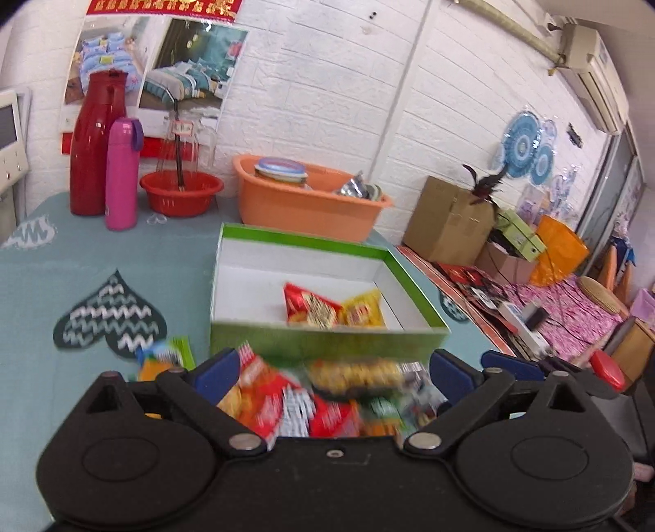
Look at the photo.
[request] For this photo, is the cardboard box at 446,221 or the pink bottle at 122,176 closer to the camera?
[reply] pink bottle
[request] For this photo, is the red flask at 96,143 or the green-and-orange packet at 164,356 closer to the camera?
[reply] green-and-orange packet
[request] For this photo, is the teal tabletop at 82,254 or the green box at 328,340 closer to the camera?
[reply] green box
